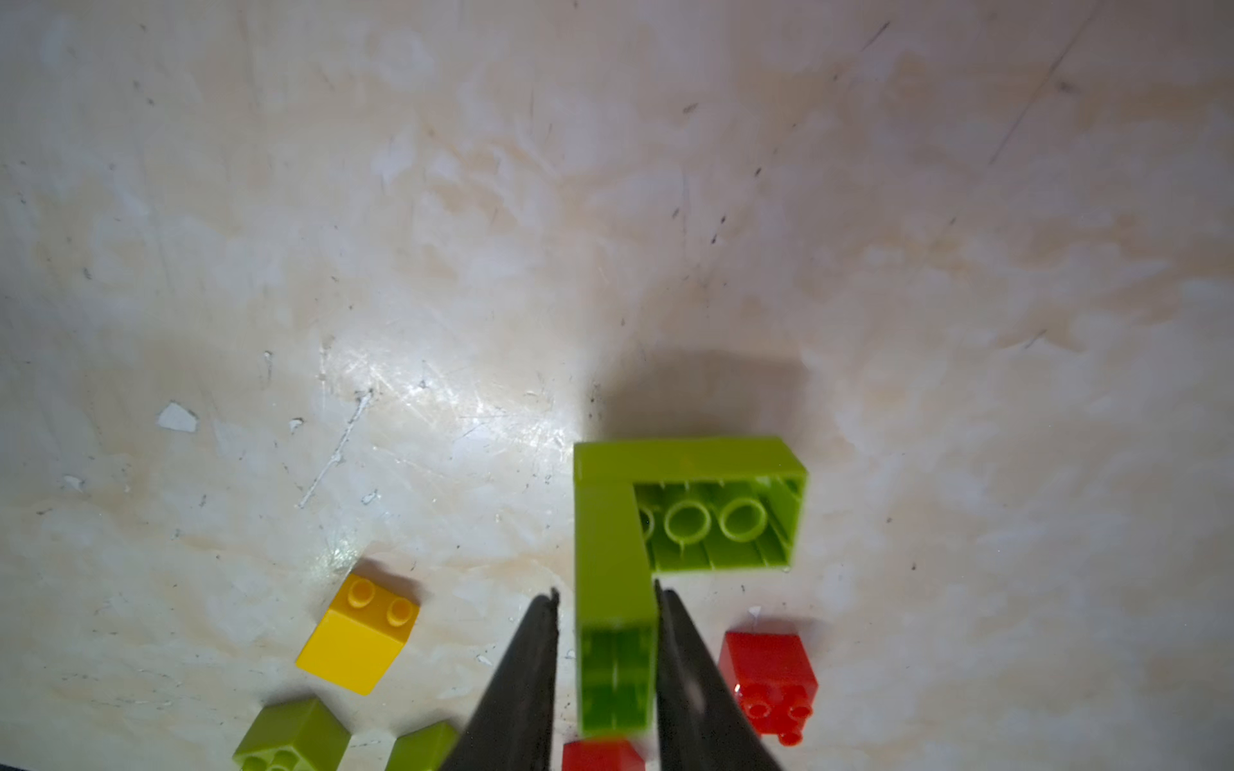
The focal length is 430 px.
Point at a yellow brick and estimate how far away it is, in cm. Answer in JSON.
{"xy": [357, 640], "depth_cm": 16.5}
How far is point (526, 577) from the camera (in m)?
0.172
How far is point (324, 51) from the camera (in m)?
0.105
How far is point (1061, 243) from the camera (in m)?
0.119
